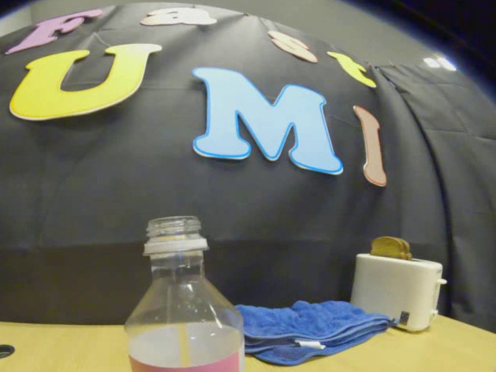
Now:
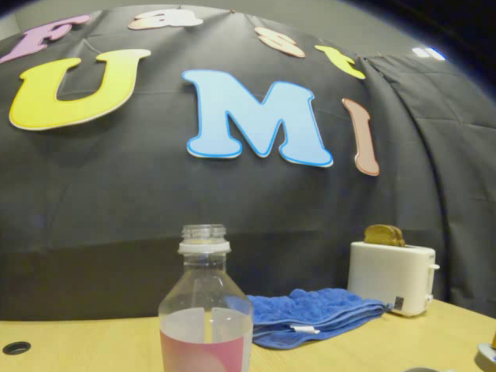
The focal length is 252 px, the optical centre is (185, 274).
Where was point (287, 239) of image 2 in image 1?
[292, 248]
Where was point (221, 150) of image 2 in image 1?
[229, 151]
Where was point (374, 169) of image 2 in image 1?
[382, 180]
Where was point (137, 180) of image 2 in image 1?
[138, 177]
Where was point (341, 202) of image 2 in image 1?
[348, 212]
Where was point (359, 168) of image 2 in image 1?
[368, 177]
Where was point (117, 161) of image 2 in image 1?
[118, 157]
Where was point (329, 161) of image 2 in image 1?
[339, 169]
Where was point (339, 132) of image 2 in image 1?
[349, 139]
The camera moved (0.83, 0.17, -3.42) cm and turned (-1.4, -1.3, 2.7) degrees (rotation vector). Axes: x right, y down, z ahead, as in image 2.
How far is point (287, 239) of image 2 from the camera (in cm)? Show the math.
In image 1: (292, 248)
Lens distortion: too large to triangulate
Depth ≈ 55.0 cm
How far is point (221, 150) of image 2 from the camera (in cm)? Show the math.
In image 1: (229, 151)
Lens distortion: too large to triangulate
Depth ≈ 48.8 cm
